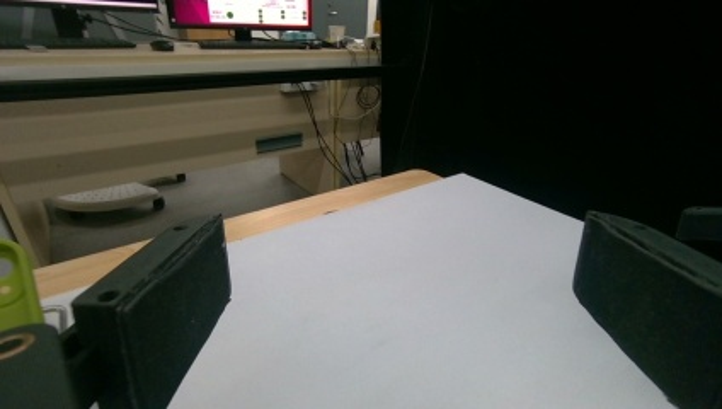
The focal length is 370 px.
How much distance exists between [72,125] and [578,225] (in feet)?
4.524

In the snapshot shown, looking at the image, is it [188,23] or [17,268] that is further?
[188,23]

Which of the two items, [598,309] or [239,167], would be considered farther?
[239,167]

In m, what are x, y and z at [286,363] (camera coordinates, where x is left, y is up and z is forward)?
(0.057, -0.121, 0.280)

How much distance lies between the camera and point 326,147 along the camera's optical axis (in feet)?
5.634

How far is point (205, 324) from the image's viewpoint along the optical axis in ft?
0.265

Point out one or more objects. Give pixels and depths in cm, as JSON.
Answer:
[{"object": "case", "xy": [16, 285], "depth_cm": 21.4}]

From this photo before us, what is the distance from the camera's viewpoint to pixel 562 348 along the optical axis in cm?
30.3

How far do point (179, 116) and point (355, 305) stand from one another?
122.7 cm

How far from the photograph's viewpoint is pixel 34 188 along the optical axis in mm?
1147

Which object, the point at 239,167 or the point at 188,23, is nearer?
the point at 188,23

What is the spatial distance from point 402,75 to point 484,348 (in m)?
1.279

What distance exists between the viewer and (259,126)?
1.497 meters

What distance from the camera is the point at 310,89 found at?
1.545m

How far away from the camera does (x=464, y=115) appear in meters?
1.395

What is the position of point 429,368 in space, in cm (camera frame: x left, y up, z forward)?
(-5.2, -12.5, 28.1)

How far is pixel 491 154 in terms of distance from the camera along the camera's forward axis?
4.292 ft

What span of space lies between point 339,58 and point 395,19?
1.044 feet
